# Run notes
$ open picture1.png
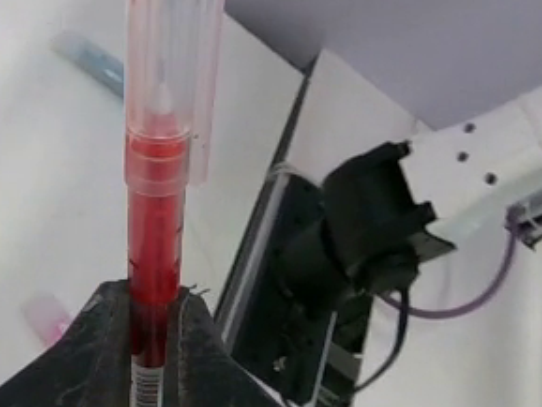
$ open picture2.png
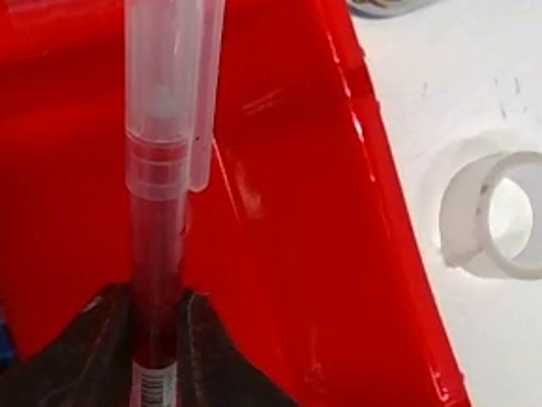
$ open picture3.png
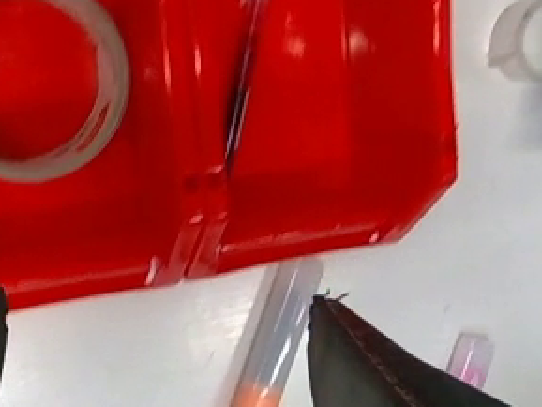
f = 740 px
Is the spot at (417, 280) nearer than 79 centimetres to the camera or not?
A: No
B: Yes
B
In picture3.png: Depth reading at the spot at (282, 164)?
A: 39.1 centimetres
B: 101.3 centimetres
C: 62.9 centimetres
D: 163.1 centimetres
A
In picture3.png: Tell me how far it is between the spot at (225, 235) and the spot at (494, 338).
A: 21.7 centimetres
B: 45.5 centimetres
A
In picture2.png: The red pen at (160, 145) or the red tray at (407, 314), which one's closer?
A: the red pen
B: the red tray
A
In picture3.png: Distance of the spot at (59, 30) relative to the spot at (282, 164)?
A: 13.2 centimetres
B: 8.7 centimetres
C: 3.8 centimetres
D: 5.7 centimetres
A
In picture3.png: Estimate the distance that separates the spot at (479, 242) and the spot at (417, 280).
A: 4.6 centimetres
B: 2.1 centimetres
A
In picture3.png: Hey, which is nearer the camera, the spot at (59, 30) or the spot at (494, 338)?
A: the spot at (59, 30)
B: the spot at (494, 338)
A
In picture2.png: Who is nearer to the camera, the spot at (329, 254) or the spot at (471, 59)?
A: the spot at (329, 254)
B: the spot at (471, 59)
A
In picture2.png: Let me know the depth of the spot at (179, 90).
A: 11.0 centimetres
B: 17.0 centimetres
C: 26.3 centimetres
A
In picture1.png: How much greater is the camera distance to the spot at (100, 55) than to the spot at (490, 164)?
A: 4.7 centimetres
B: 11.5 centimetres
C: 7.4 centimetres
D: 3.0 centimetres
B
